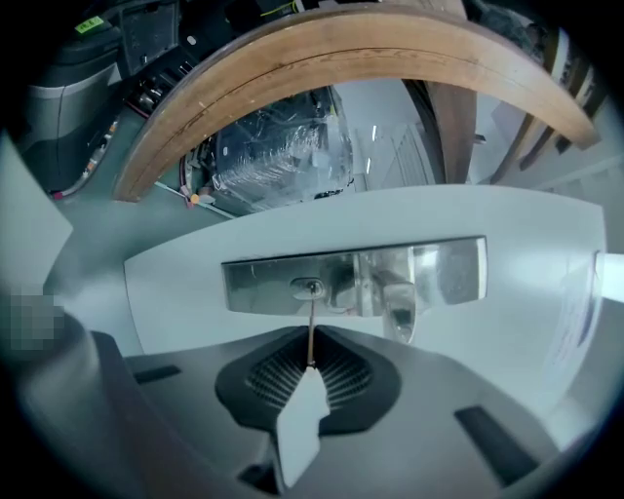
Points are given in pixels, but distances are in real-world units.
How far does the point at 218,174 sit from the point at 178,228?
0.43 m

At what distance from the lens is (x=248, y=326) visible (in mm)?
179

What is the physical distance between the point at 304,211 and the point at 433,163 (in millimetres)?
2504

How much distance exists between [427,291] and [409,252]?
1.81 inches

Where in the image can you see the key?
(310, 330)

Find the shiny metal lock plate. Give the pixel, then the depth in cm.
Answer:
[259, 277], 16.9 cm

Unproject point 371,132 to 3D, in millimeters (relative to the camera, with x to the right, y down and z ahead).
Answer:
(1143, -2314, 2330)

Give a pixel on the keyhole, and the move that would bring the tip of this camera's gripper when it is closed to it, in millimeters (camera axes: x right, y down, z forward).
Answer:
[308, 288], offset (2, -12, 45)

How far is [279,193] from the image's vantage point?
3.156 ft

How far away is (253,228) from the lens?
176 millimetres

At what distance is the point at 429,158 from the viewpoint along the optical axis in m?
1.58

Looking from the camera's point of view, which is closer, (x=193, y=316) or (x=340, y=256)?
(x=340, y=256)

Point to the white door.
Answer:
(547, 292)

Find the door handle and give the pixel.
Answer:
(397, 308)

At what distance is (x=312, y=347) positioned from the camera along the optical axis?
9.7cm

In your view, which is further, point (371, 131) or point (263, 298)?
point (371, 131)

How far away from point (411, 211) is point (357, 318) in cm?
12.3

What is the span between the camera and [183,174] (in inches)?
26.88

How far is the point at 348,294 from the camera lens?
0.464ft

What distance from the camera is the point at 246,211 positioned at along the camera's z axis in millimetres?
1154

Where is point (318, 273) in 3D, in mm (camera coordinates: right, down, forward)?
(5, 24, 150)

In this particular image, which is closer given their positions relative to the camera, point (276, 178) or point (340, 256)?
point (340, 256)
